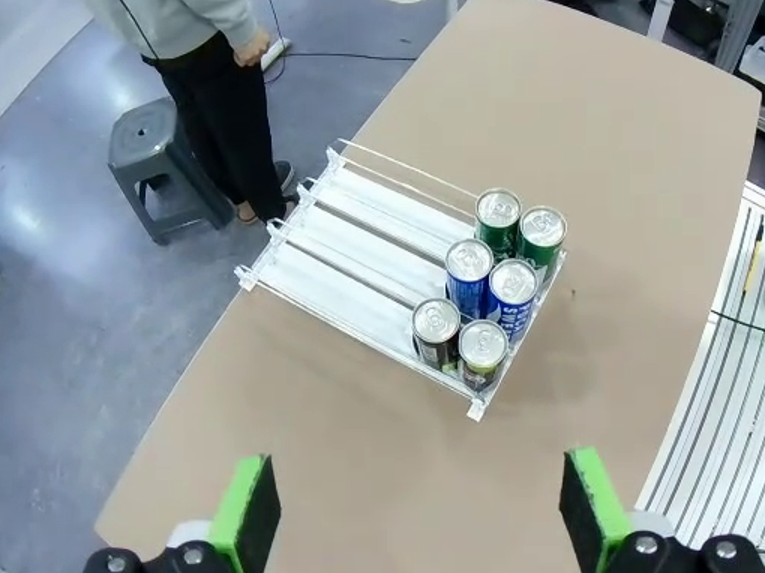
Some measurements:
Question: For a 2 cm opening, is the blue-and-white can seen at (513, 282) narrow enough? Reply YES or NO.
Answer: NO.

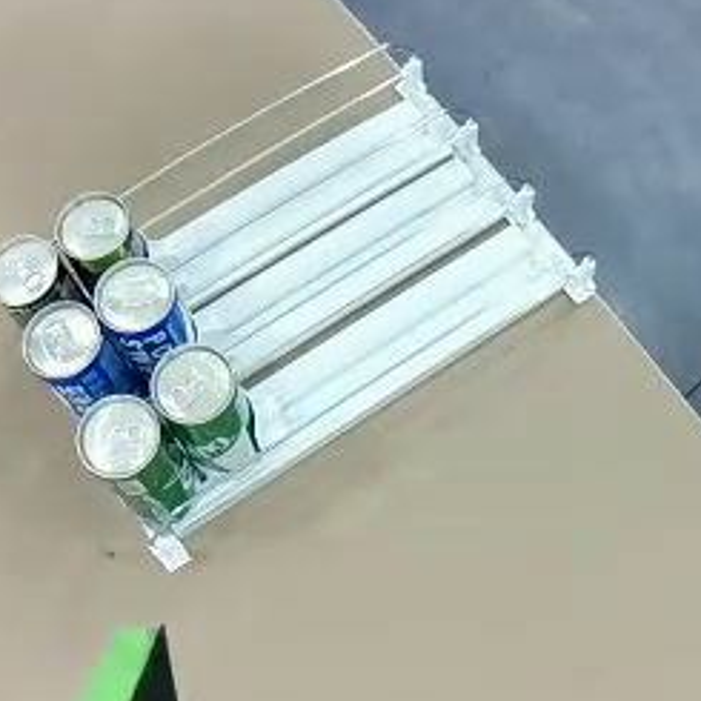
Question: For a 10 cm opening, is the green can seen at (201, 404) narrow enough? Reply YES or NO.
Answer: YES.

